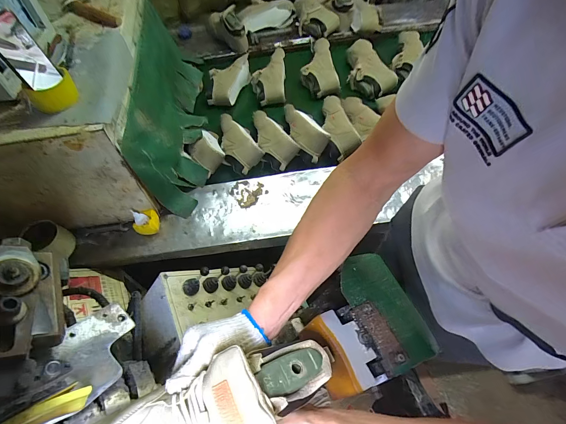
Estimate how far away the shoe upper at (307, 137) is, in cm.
101.1
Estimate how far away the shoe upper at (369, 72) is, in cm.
115.0
